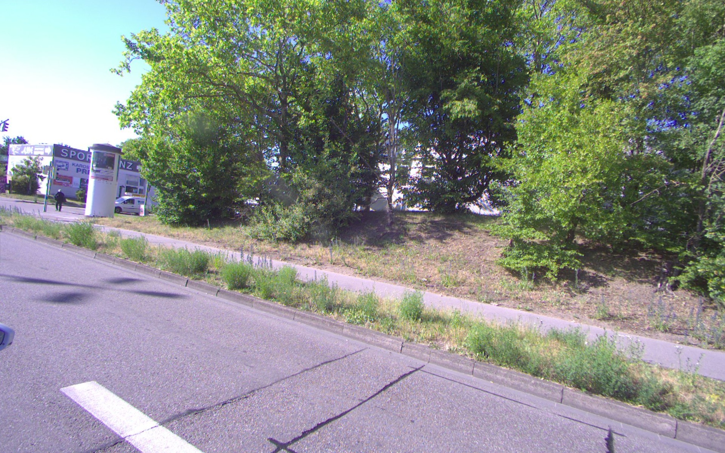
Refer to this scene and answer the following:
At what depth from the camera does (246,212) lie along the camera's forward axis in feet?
50.8

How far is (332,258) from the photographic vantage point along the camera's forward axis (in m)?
11.4

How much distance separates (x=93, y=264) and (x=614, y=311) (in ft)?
39.9

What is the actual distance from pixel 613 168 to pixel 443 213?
709cm

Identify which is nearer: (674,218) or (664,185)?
(664,185)

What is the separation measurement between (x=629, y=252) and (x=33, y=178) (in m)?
54.9

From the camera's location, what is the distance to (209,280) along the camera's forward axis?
7885 millimetres

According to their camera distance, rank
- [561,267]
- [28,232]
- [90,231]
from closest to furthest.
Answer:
[561,267]
[90,231]
[28,232]

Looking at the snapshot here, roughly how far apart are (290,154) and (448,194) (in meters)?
7.32

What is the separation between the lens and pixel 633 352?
17.3 feet

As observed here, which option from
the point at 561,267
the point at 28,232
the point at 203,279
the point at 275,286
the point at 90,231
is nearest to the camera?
the point at 275,286

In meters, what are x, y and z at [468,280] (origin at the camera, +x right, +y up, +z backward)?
(2.80, -1.14, -10.05)

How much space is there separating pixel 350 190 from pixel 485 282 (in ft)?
23.7

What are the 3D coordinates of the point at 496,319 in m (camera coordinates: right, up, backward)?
(2.53, -1.51, -7.10)

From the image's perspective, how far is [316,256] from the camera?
12.0 m

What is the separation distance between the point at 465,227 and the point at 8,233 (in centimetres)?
1629

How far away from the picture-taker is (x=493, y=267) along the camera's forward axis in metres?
10.6

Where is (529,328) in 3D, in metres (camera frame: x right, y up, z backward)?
(2.69, -1.44, -6.06)

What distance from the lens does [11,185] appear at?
42.4 meters

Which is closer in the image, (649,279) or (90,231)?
(649,279)

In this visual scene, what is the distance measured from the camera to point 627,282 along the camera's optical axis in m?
9.26

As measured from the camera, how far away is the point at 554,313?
8.16 m

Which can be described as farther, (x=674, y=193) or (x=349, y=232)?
(x=349, y=232)
